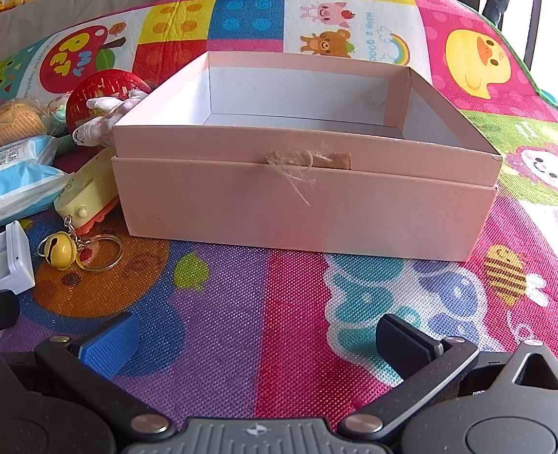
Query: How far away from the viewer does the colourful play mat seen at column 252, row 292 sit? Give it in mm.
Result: around 172 mm
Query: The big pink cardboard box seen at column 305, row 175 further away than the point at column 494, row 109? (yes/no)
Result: no
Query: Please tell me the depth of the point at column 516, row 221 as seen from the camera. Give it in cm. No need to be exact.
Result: around 23 cm
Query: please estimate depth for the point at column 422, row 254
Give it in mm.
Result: around 189 mm
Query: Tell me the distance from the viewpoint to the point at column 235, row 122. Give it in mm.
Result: around 328 mm
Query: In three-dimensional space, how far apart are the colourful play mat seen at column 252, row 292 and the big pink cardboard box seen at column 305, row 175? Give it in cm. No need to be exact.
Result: around 6 cm
